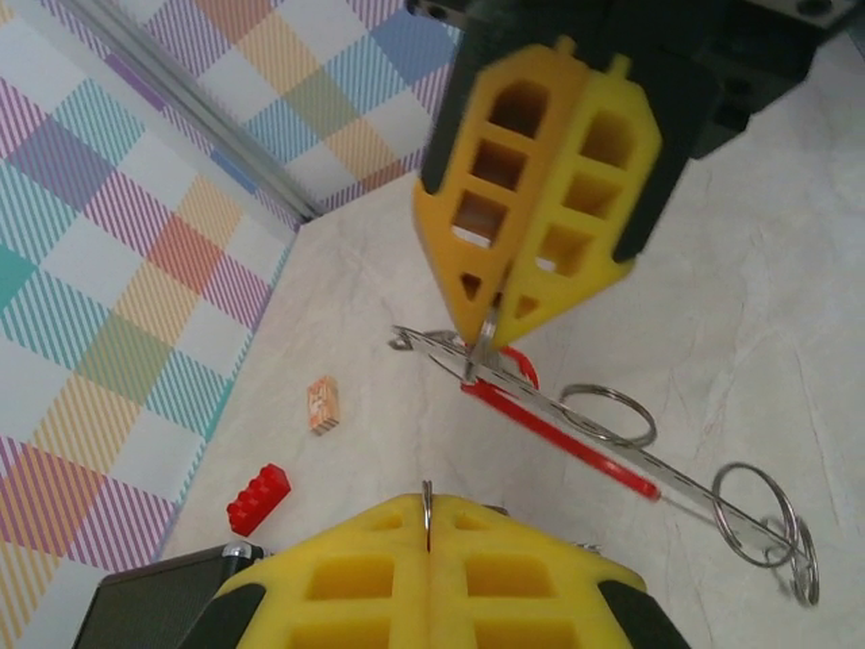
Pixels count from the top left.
<question>Is the red block at pixel <268, 487> lost if only the left half of the frame is kept?</question>
<answer>no</answer>
<question>If the robot was trying to centre the red block at pixel <268, 487>, did its aim overshoot to the left?</question>
<answer>no</answer>
